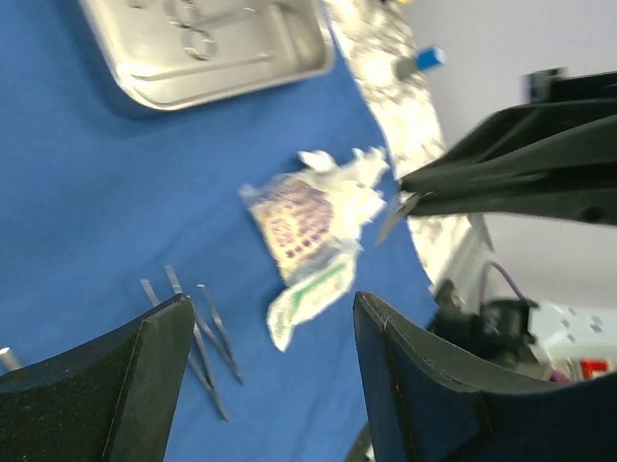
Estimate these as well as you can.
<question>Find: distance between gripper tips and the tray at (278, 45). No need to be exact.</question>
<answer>35 centimeters, roughly.</answer>
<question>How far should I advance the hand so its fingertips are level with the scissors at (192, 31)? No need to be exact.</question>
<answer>That'd be 28 centimeters.</answer>
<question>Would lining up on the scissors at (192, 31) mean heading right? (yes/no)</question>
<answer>no</answer>
